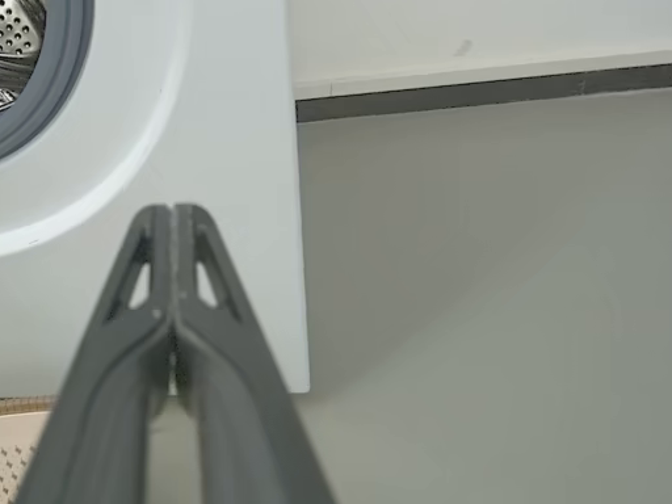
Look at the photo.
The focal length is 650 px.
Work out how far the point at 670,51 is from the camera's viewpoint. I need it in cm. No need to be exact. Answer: 115 centimeters
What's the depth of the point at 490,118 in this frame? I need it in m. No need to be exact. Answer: 1.15 meters
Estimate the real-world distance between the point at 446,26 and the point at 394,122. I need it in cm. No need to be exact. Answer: 17 centimeters
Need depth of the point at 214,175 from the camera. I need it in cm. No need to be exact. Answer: 50 centimeters
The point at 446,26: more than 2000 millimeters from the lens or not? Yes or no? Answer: No
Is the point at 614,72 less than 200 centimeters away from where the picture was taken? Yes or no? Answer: Yes
